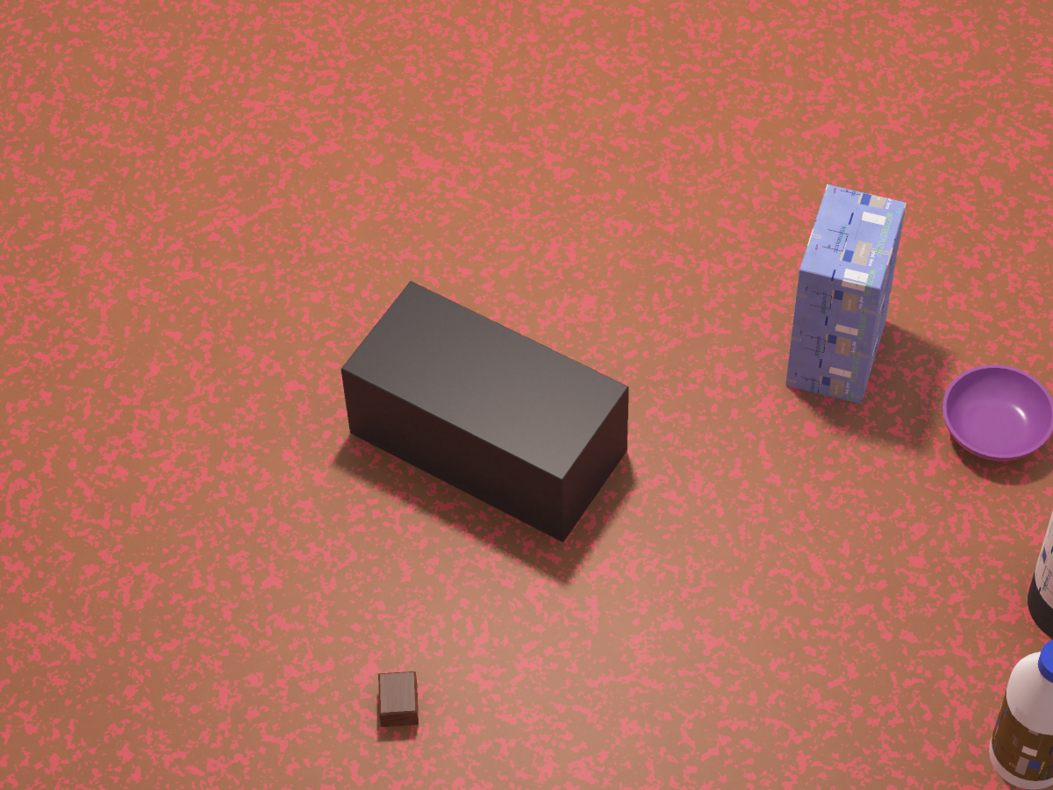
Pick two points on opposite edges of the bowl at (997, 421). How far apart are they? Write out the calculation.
Physical size ≈ 8.3 cm
Opposite edges: (997, 365), (997, 460)
Size in pixels = 460 − 365 = 95 px
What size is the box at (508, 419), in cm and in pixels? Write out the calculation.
Physical size ≈ 23.1 cm
Opposite edges: (360, 343), (611, 472)
Size in pixels = √((611 − 360)² + (472 − 343)²) = 282 px
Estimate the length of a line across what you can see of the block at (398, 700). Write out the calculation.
Physical size ≈ 4.1 cm
Opposite edges: (397, 673), (399, 725)
Size in pixels = √((399 − 397)² + (725 − 673)²) = 52 px
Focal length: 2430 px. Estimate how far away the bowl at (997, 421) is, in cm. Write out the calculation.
Depth = focal length × physical size ÷ size in pixels = 2430 × 8.3 ÷ 95 = 212.3 cm
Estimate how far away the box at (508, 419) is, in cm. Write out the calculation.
Depth = focal length × physical size ÷ size in pixels = 2430 × 23.1 ÷ 282 = 199.1 cm
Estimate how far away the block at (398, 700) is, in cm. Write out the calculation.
Depth = focal length × physical size ÷ size in pixels = 2430 × 4.1 ÷ 52 = 191.6 cm
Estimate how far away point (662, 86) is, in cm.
225.7
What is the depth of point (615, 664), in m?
1.92
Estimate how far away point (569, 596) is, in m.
1.95
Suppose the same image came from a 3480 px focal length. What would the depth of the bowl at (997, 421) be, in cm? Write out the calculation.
Depth = focal length × physical size ÷ size in pixels = 3480 × 8.3 ÷ 95 = 304.0 cm
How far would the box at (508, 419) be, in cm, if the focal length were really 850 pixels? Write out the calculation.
Depth = focal length × physical size ÷ size in pixels = 850 × 23.1 ÷ 282 = 69.6 cm
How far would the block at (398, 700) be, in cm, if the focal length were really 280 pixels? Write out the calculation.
Depth = focal length × physical size ÷ size in pixels = 280 × 4.1 ÷ 52 = 22.1 cm
